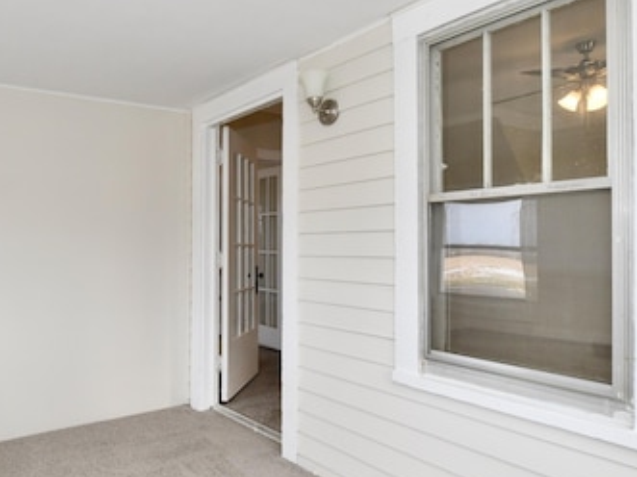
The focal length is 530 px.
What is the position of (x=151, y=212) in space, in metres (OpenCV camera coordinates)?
(-1.34, -0.20, 4.04)

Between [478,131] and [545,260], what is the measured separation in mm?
615

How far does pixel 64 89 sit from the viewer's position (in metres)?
3.49

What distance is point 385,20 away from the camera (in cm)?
272

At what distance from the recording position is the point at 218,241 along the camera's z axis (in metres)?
4.17

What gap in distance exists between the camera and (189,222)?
427cm

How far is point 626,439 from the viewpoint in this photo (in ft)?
6.29

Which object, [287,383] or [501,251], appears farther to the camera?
[287,383]

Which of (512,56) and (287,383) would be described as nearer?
(512,56)

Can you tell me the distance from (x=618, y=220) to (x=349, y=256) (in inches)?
48.7

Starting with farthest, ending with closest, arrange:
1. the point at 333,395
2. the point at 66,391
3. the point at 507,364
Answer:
the point at 66,391, the point at 333,395, the point at 507,364

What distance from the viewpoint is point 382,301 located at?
2.71 m

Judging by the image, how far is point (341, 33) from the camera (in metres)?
2.90

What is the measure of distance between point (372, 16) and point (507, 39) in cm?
67

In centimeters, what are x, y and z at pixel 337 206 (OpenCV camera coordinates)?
(8, -17, 296)

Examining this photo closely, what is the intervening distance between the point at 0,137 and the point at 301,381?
8.33 ft

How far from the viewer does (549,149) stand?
219cm

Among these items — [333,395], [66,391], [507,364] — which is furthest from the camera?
[66,391]

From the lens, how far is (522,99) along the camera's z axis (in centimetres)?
229

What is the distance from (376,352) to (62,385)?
230 cm

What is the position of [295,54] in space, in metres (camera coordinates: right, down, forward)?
(-0.16, -1.08, 3.19)

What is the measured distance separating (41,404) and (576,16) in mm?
3695
